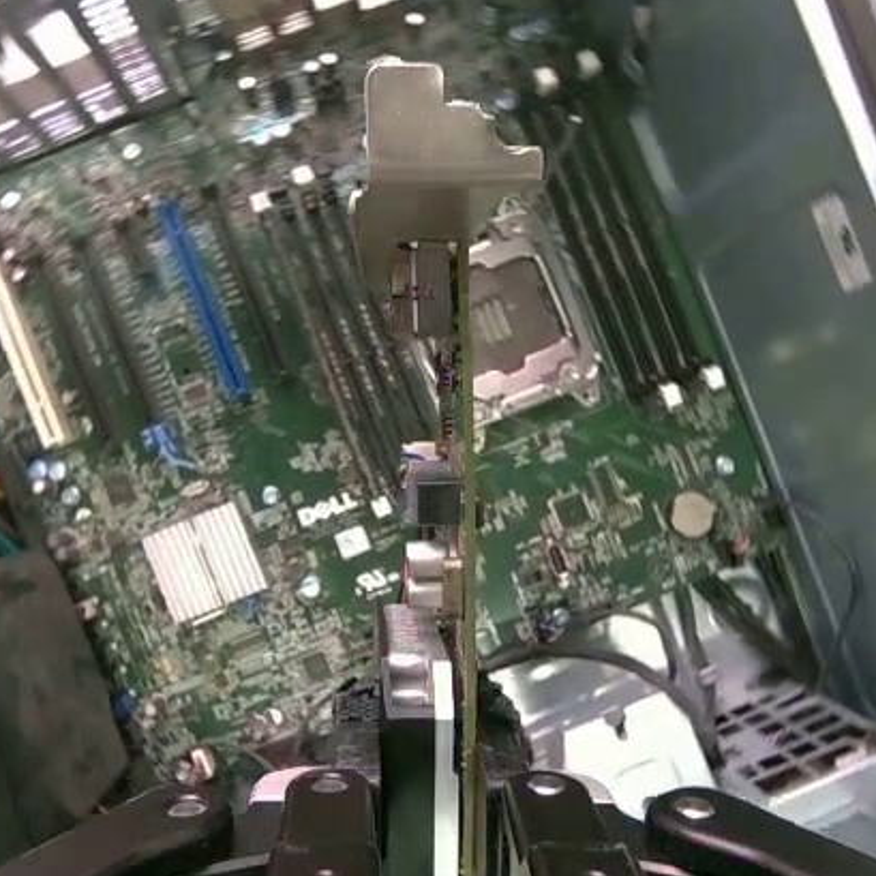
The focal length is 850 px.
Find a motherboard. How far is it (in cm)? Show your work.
Position in the image: (195, 395)
Edge pixels: (1, 475), (667, 218)
Size in the image = √((667 − 1)² + (475 − 218)²) = 714 px
Physical size ≈ 31.4 cm
Distance = focal length × physical size ÷ size in the image = 850 × 31.4 ÷ 714 = 37.4 cm
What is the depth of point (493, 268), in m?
0.376
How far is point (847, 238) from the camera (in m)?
0.264
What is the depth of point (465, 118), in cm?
12.6
